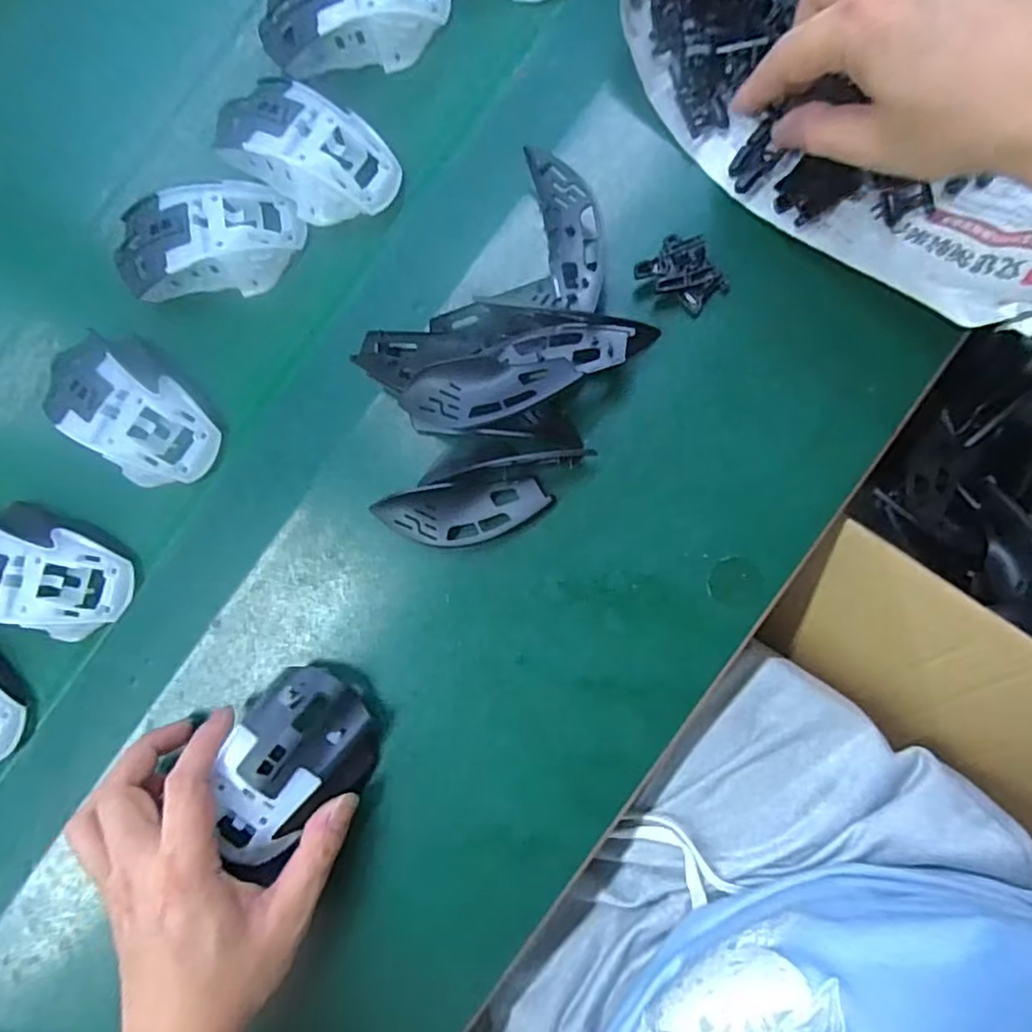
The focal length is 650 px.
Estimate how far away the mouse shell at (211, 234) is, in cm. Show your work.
Opposite edges: (117, 247), (307, 235)
Physical size ~ 11.6 cm
Size in pixels = sqrt((307 - 117)**2 + (247 - 235)**2) = 190 px
Distance from the camera = focal length * physical size / size in pixels = 650 * 11.6 / 190 = 39.7 cm
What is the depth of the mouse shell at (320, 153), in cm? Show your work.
Opposite edges: (233, 99), (383, 212)
Physical size ~ 11.2 cm
Size in pixels = sqrt((383 - 233)**2 + (212 - 99)**2) = 188 px
Distance from the camera = focal length * physical size / size in pixels = 650 * 11.2 / 188 = 38.7 cm
